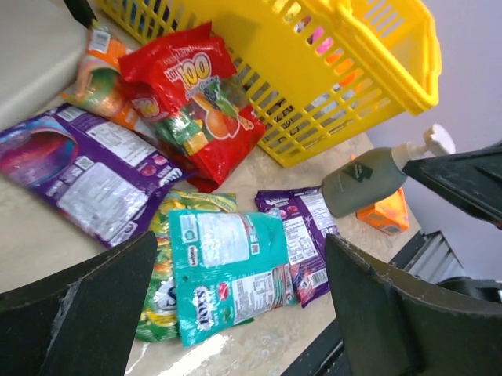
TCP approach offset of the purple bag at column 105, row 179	13.0 cm
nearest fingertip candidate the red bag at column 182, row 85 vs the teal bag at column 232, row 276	the teal bag
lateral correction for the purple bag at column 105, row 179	left
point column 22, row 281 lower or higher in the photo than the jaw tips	lower
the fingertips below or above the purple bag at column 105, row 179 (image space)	below
